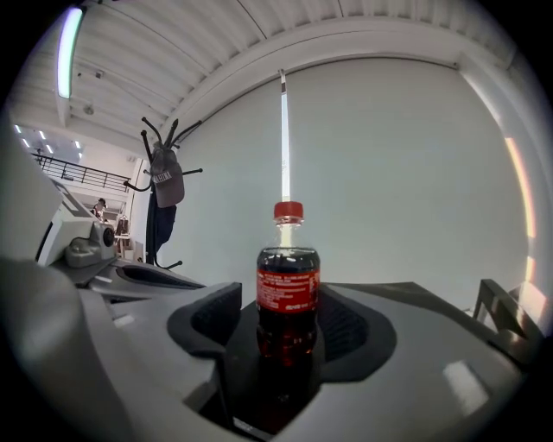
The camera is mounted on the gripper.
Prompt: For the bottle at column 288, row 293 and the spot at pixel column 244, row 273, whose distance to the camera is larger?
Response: The spot at pixel column 244, row 273

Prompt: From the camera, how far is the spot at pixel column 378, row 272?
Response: 44 cm

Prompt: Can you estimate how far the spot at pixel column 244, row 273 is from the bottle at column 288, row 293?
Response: 71 cm

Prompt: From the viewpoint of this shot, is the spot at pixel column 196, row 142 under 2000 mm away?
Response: Yep

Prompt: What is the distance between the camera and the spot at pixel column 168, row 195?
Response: 40 cm

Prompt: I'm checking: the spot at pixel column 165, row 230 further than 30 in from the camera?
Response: Nope

